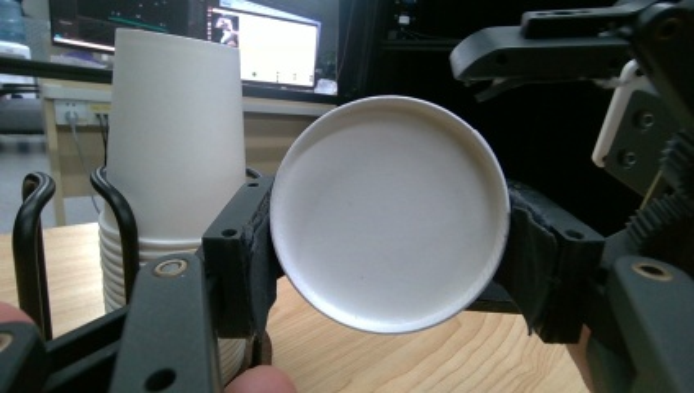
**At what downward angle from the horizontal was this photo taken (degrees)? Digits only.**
16

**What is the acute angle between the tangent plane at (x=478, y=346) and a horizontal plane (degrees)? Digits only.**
0

